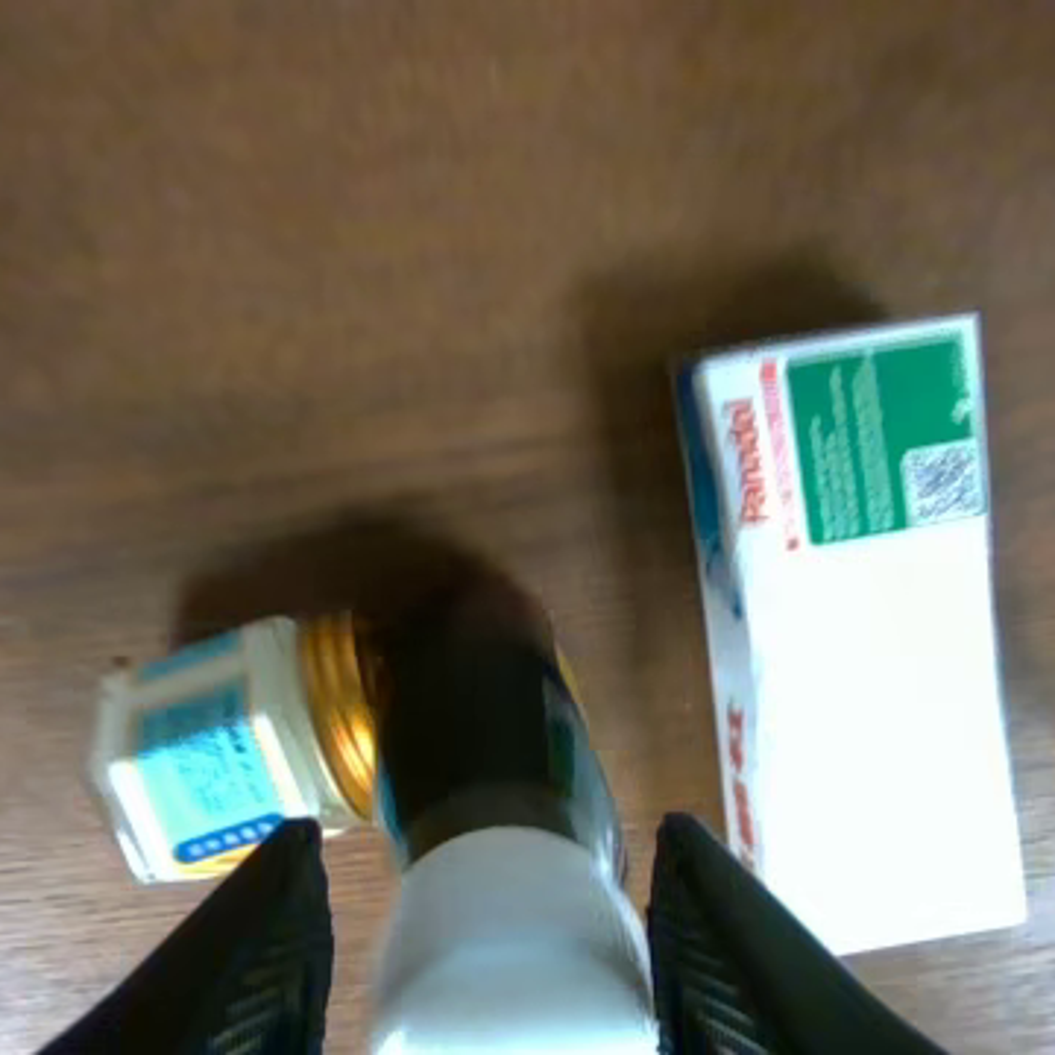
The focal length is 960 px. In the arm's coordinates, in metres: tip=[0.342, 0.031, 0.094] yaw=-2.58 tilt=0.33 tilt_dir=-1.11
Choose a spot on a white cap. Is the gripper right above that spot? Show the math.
White cap: at (511, 965)
Spot straight below the gripper: (488, 866)
Offset right in the image ~ 0.002 m
Offset up in the image ~ -0.005 m
Image right, in the arm's axes = (cos(yaw), sin(yaw)) = (cos(-2.58), sin(-2.58)) = (-0.846, -0.533)
Image up, in the arm's axes = (-sin(yaw), cos(yaw)) = (0.533, -0.846)
Move = offset right * image right + offset up * image up = 0.002 * (-0.846, -0.533) + (-0.005) * (0.533, -0.846) = (-0.004, 0.003) m
Target = tip + move = (0.342, 0.031) + (-0.004, 0.003) = (0.338, 0.034) m
Distance to move = sqrt((-0.004)**2 + 0.003**2) = 0.005 m
Lined up (within 0.02 m)? 0.005 < 0.02, so yes
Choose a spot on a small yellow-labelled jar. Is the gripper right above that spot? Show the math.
Small yellow-labelled jar: at (238, 745)
Spot straight below the gripper: (488, 866)
Offset right in the image ~ -0.040 m
Offset up in the image ~ -0.011 m, after correcting for the viewing angle (in raw pixels, the point is above the landing spot)
Image right, in the arm's axes = (cos(yaw), sin(yaw)) = (cos(-2.58), sin(-2.58)) = (-0.846, -0.533)
Image up, in the arm's axes = (-sin(yaw), cos(yaw)) = (0.533, -0.846)
Move = offset right * image right + offset up * image up = -0.040 * (-0.846, -0.533) + (-0.011) * (0.533, -0.846) = (0.028, 0.031) m
Target = tip + move = (0.342, 0.031) + (0.028, 0.031) = (0.370, 0.062) m
Distance to move = sqrt(0.028**2 + 0.031**2) = 0.042 m
Lined up (within 0.02 m)? 0.042 >= 0.02, so no
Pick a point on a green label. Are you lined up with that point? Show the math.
Green label: at (883, 400)
Spot straight below the gripper: (488, 866)
Offset right in the image ~ 0.072 m
Offset up in the image ~ 0.048 m
Image right, in the arm's axes = (cos(yaw), sin(yaw)) = (cos(-2.58), sin(-2.58)) = (-0.846, -0.533)
Image up, in the arm's axes = (-sin(yaw), cos(yaw)) = (0.533, -0.846)
Move = offset right * image right + offset up * image up = 0.072 * (-0.846, -0.533) + 0.048 * (0.533, -0.846) = (-0.035, -0.079) m
Target = tip + move = (0.342, 0.031) + (-0.035, -0.079) = (0.307, -0.048) m
Distance to move = sqrt((-0.035)**2 + (-0.079)**2) = 0.086 m
Lined up (within 0.02 m)? 0.086 >= 0.02, so no
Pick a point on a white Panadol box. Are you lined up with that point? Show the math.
White Panadol box: at (836, 464)
Spot straight below the gripper: (488, 866)
Offset right in the image ~ 0.063 m
Offset up in the image ~ 0.037 m
Image right, in the arm's axes = (cos(yaw), sin(yaw)) = (cos(-2.58), sin(-2.58)) = (-0.846, -0.533)
Image up, in the arm's axes = (-sin(yaw), cos(yaw)) = (0.533, -0.846)
Move = offset right * image right + offset up * image up = 0.063 * (-0.846, -0.533) + 0.037 * (0.533, -0.846) = (-0.034, -0.065) m
Target = tip + move = (0.342, 0.031) + (-0.034, -0.065) = (0.308, -0.034) m
Distance to move = sqrt((-0.034)**2 + (-0.065)**2) = 0.073 m
Lined up (within 0.02 m)? 0.073 >= 0.02, so no
